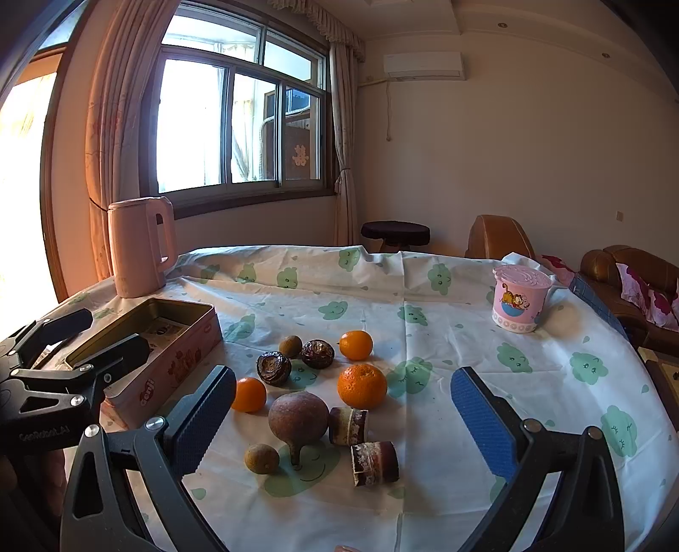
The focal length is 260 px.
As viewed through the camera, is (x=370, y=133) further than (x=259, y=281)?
Yes

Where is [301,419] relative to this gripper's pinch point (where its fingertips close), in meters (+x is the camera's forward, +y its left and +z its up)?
(0.041, 0.031, -0.055)

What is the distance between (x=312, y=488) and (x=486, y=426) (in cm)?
14.3

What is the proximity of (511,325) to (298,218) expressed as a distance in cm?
191.4

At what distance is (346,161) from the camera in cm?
223.6

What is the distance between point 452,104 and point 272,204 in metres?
1.915

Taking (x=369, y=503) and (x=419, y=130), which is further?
(x=419, y=130)

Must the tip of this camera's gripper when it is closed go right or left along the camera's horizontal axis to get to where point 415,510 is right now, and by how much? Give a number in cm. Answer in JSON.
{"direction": "right", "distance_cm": 5.0}

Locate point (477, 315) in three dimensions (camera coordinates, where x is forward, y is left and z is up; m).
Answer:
(0.391, -0.225, -0.038)

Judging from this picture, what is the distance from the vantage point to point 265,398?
0.720 ft

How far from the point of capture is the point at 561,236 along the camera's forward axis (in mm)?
1756

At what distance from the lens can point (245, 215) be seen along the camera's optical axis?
156.1 centimetres

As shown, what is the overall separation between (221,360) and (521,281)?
42.7cm

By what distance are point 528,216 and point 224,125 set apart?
2559 millimetres

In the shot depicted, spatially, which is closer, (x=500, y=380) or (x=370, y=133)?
(x=500, y=380)

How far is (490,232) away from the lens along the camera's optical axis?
47.63 inches

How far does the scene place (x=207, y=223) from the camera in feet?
4.321

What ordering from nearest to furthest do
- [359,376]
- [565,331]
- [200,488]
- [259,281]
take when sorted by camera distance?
[200,488] < [359,376] < [565,331] < [259,281]

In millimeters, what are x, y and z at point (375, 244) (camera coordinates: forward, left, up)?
(2557, -329, 476)

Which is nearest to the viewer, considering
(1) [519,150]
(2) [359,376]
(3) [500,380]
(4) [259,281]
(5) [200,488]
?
(5) [200,488]

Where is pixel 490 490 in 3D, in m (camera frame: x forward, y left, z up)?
(0.130, -0.112, -0.150)

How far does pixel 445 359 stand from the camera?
0.291 meters

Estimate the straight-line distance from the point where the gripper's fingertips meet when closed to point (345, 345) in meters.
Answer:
0.166

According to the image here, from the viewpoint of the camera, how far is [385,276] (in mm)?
462

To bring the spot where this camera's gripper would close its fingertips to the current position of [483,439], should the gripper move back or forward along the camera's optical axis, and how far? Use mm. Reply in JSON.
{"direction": "back", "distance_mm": 56}

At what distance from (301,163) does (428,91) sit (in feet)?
4.798

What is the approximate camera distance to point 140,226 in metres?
0.423
